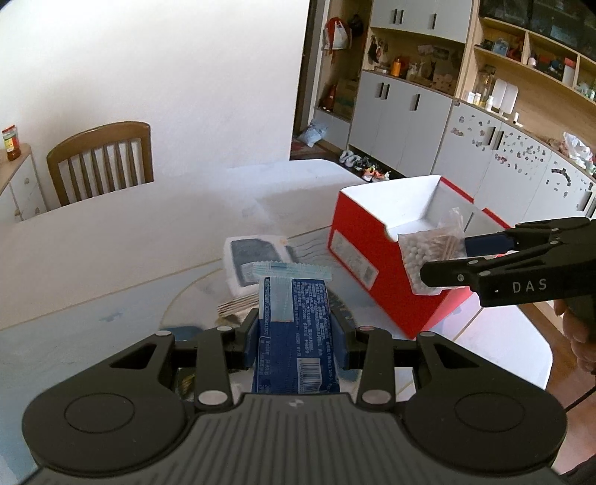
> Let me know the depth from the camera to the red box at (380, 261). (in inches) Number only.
13.7
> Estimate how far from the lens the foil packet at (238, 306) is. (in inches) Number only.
11.7
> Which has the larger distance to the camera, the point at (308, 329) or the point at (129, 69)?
point at (129, 69)
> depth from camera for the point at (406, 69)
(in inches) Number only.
79.9
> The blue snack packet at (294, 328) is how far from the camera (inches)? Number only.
5.0
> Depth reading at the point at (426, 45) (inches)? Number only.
70.4
